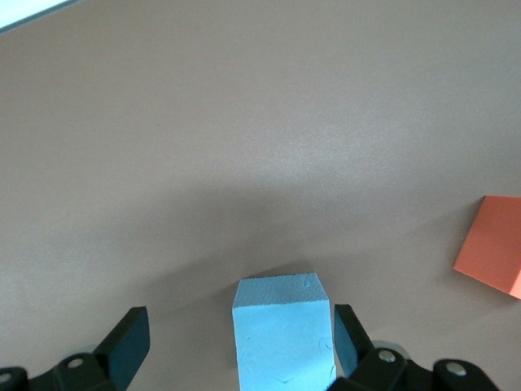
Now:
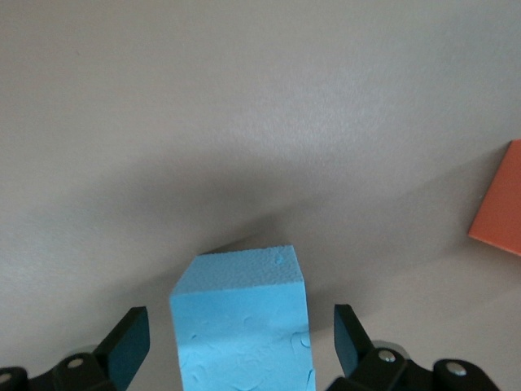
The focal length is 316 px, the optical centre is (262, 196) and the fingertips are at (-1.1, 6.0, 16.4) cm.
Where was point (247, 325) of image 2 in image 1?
[287, 331]
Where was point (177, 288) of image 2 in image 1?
[236, 303]
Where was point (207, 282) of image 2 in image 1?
[257, 299]
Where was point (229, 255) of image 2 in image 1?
[267, 279]
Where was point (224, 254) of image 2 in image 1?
[263, 278]
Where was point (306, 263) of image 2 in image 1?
[327, 287]
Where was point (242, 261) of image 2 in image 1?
[279, 284]
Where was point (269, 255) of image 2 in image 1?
[299, 280]
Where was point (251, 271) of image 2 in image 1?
[288, 292]
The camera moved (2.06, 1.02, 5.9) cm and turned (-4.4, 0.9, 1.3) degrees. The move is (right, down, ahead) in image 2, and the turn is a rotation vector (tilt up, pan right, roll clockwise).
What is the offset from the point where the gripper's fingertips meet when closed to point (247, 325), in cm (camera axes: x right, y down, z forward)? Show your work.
Match in image 1: (287, 331)
Lens distortion: small
Corrected for the turn = (287, 331) rotated by (4.4, -0.9, -1.3) degrees = (284, 303)
Disparity in x = 284 - 247 = 37 px
Pixels from centre = 284 - 262 = 22 px
Depth = (focal length * move right - pixels from centre * move ahead) / disparity = (316 * 2.06 - 22 * 5.9) / 37 = (650.96 - 129.8) / 37 = 521.16 / 37 = 14.1 cm
Right of the camera = (x - centre x) * depth / focal length = (247 - 262) * 14.1 / 316 = -0.7 cm
Down from the camera = (y - centre y) * depth / focal length = (325 - 196) * 14.1 / 316 = 5.8 cm
Offset = (right, down, depth) - fingertips = (-0.7, 5.8, 14.1) - (-1.1, 6.0, 16.4) = (0.4, -0.2, -2.3) cm
If I closed now, would that point be between the fingertips? yes
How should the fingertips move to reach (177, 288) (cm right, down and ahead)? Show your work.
Match in image 1: (236, 303)
Lens distortion: small
Corrected for the turn = (236, 303) rotated by (4.4, -0.9, -1.3) degrees = (234, 277)
Disparity in x = 234 - 177 = 57 px
Pixels from centre = 234 - 262 = -28 px
Depth = (focal length * move right - pixels from centre * move ahead) / disparity = (316 * 2.06 - (-28) * 5.9) / 57 = (650.96 - (-165.2)) / 57 = 816.16 / 57 = 14.3 cm
Right of the camera = (x - centre x) * depth / focal length = (177 - 262) * 14.3 / 316 = -3.8 cm
Down from the camera = (y - centre y) * depth / focal length = (288 - 196) * 14.3 / 316 = 4.2 cm
Offset = (right, down, depth) - fingertips = (-3.8, 4.2, 14.3) - (-1.1, 6.0, 16.4) = (-2.7, -1.8, -2.1) cm
If I closed now, would that point be between the fingertips? no
